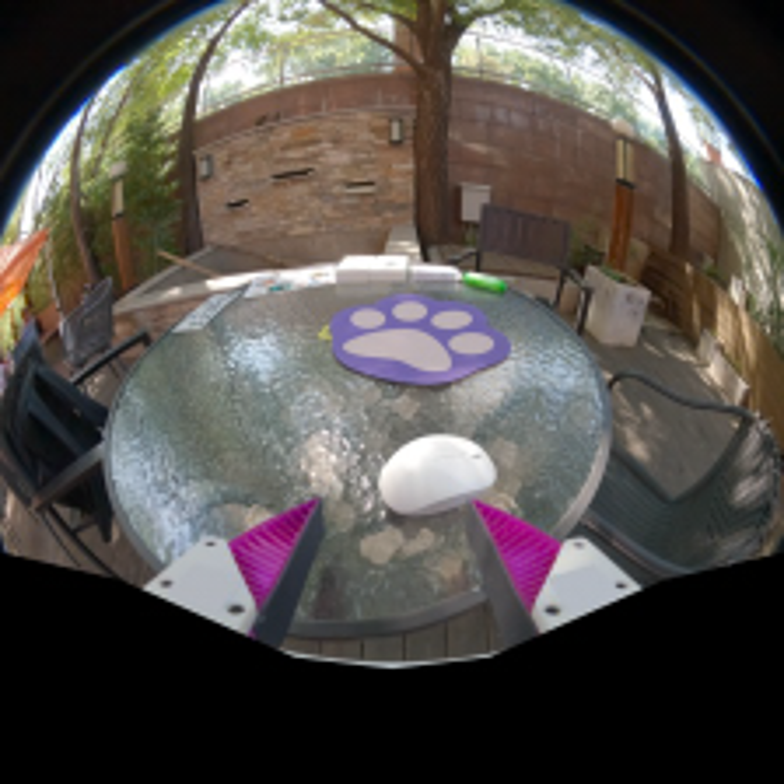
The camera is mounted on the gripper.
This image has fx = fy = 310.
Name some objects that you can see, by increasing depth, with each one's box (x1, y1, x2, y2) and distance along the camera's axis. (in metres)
1. white computer mouse: [378, 434, 497, 514]; 0.219 m
2. purple paw mat: [329, 294, 511, 385]; 0.435 m
3. green marker: [462, 273, 508, 294]; 0.587 m
4. white box: [336, 256, 410, 284]; 0.619 m
5. black patio chair: [448, 203, 592, 332]; 1.263 m
6. white box: [584, 266, 651, 346]; 1.720 m
7. white box: [462, 182, 490, 224]; 2.704 m

